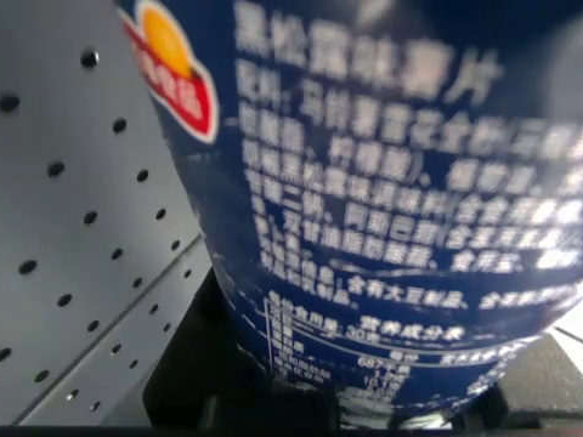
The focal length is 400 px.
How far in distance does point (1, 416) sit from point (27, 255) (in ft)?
0.22

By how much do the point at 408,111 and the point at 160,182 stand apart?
5.71 inches

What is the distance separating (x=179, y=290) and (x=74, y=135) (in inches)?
4.34

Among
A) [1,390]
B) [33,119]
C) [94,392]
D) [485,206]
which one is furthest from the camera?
[94,392]

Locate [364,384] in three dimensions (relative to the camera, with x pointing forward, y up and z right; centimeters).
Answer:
(6.2, -2.6, 1.2)

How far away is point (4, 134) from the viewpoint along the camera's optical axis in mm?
105

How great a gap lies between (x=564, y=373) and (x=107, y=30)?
5.50 inches

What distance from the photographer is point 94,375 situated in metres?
0.18

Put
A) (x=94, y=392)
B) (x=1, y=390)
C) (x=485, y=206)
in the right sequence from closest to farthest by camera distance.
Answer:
1. (x=485, y=206)
2. (x=1, y=390)
3. (x=94, y=392)

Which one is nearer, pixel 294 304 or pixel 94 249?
pixel 294 304

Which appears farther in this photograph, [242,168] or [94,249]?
[94,249]

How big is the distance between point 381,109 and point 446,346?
0.114 ft

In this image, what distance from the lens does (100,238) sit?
15.0 cm

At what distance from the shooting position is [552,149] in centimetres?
3.2

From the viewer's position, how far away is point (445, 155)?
3.4 cm

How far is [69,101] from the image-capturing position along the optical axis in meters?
0.12

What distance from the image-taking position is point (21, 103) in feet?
0.35

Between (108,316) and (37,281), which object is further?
(108,316)

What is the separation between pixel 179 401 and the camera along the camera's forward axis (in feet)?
0.24

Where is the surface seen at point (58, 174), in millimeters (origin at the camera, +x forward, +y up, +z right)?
(124, 13, -69)

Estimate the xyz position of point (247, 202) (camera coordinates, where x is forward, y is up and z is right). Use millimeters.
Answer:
(46, 2, -5)

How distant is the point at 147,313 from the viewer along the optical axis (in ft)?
0.65

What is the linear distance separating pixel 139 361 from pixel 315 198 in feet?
0.66
